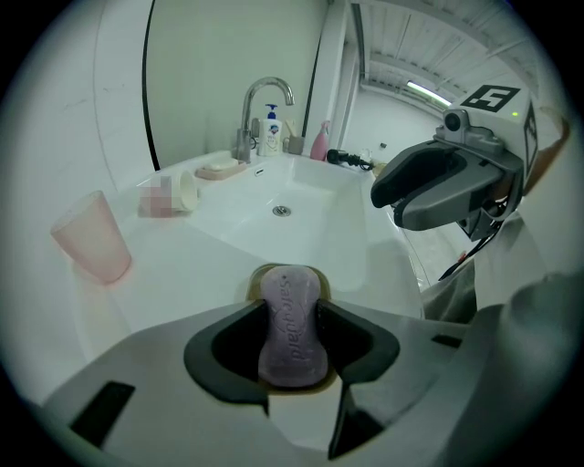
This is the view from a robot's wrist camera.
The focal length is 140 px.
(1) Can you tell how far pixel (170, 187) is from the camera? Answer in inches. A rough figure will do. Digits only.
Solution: 7
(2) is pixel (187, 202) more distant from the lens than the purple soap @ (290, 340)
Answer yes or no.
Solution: Yes.
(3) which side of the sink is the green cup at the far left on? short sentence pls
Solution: The cup at the far left is pink, not green, and it's on the left side of the sink.
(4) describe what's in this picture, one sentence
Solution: A gripper holds a purple bar of soap at the front edge of a white bathroom sink, with a faucet, cups and bottles around it and a second gripper on the right.
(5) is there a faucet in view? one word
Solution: Yes
